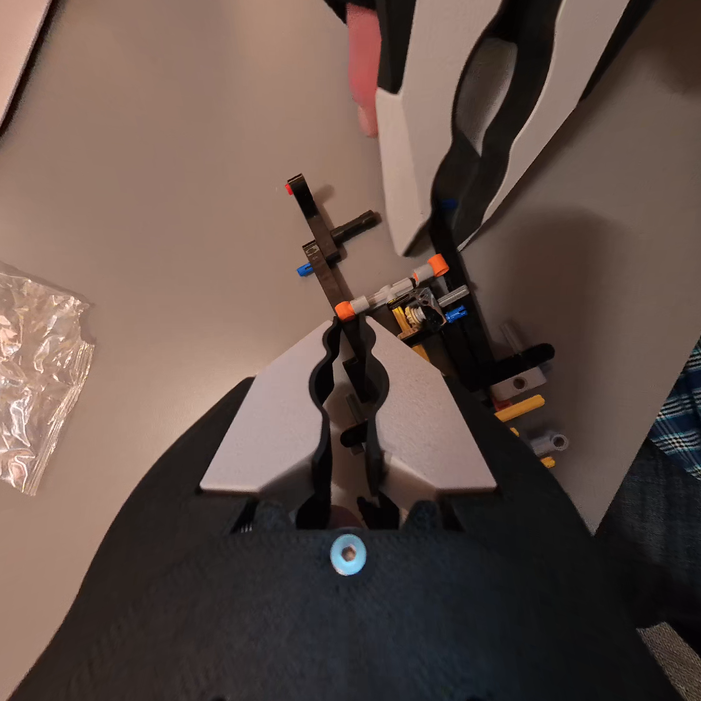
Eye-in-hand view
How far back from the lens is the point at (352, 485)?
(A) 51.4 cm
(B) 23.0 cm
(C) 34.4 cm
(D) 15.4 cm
D
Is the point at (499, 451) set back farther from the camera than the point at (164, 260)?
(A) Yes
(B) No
B
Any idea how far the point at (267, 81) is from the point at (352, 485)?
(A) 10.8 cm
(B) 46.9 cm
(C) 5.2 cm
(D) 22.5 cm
D
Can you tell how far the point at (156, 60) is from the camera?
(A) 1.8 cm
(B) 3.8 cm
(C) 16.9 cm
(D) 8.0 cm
C
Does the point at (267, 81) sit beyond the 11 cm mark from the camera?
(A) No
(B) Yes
B
